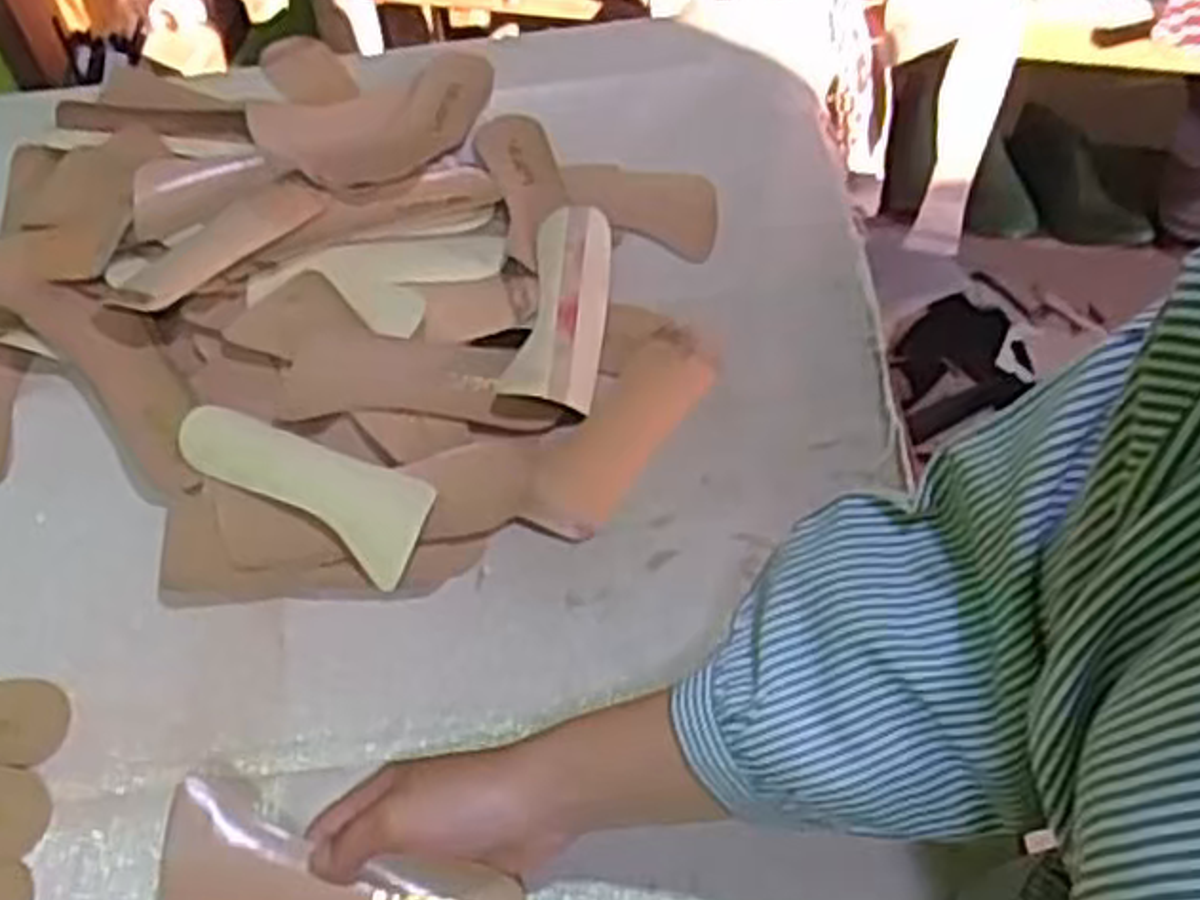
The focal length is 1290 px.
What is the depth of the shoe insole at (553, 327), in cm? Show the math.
Opposite edges: (595, 207), (541, 404)
True size: about 11.6 cm
Apparent size = sqrt((595 - 541)^2 + (404 - 207)^2) = 204 px
Distance = focal length * true size / apparent size = 1290 * 11.6 / 204 = 73.4 cm
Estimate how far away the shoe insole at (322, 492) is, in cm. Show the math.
Opposite edges: (179, 424), (417, 543)
True size: about 14.1 cm
Apparent size = sqrt((417 - 179)^2 + (543 - 424)^2) = 266 px
Distance = focal length * true size / apparent size = 1290 * 14.1 / 266 = 68.4 cm
